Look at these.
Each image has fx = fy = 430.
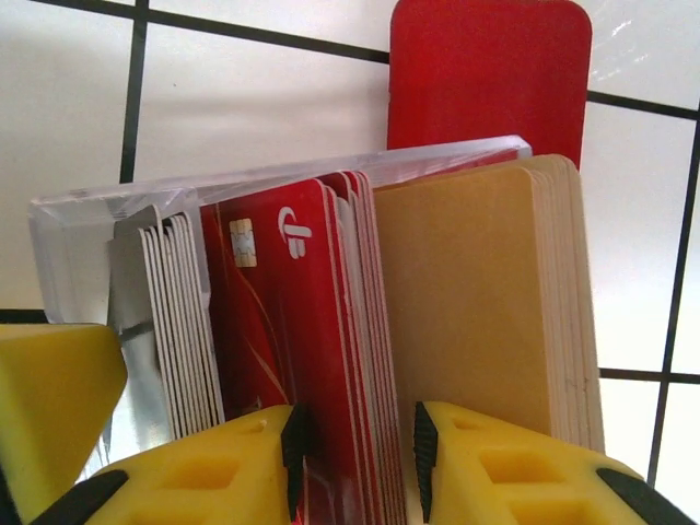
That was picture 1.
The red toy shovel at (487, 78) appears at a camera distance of 5.2 inches.
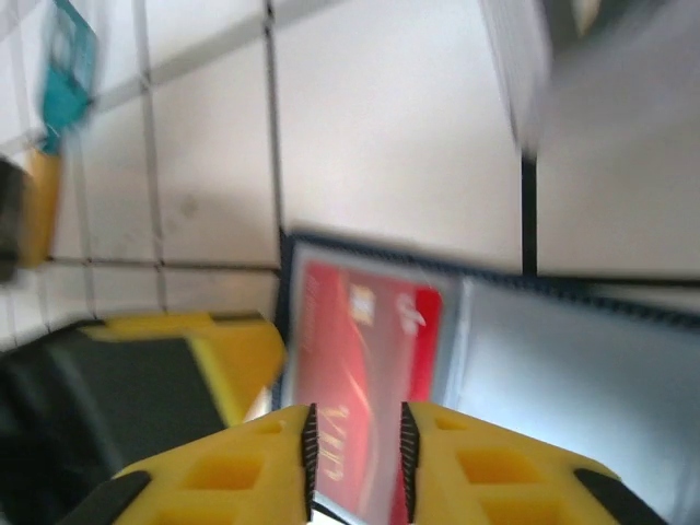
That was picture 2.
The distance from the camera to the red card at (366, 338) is 5.7 inches.
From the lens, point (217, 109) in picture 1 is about 5.3 inches away.
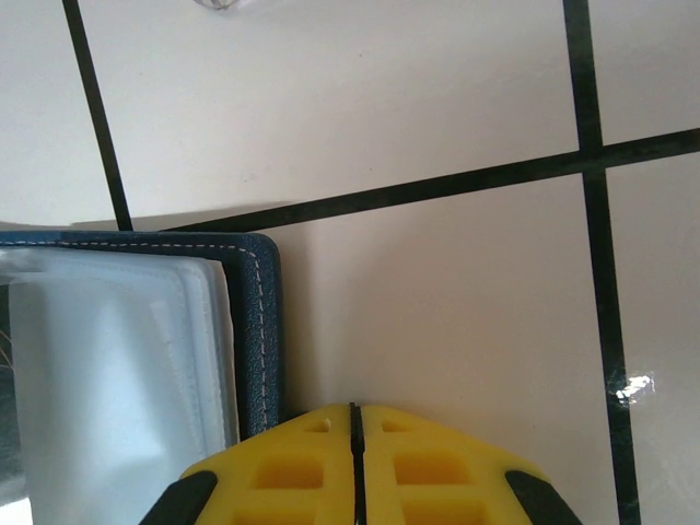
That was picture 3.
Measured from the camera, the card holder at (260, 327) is 3.4 inches away.
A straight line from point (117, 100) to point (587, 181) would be 3.9 inches long.
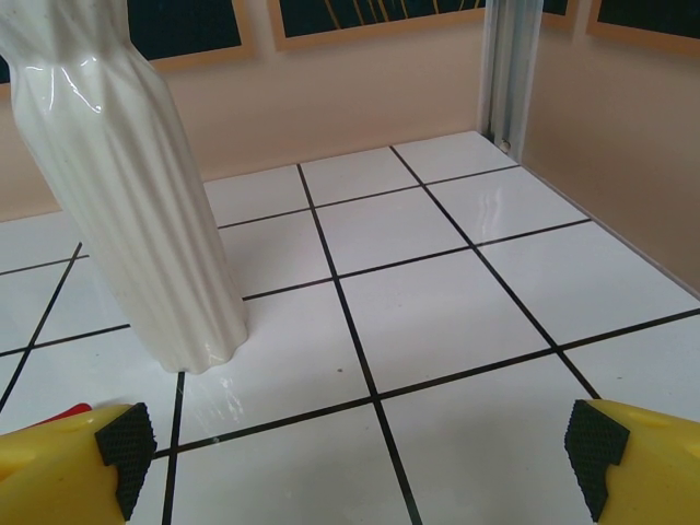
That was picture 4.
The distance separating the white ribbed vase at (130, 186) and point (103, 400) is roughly 5.1 inches.
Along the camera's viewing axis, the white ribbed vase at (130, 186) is 6.8 inches out.
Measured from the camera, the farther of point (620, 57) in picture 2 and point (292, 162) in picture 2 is point (292, 162) in picture 2.
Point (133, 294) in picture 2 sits 10.4 inches from the camera.
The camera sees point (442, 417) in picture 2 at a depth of 3.2 inches.
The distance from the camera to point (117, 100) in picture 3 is 3.8 inches.
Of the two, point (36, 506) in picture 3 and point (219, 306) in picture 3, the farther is point (36, 506) in picture 3.
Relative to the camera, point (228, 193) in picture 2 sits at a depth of 7.9 inches.
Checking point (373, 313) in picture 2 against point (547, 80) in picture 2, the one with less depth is point (547, 80) in picture 2.
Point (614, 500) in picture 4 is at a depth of 3.1 inches.
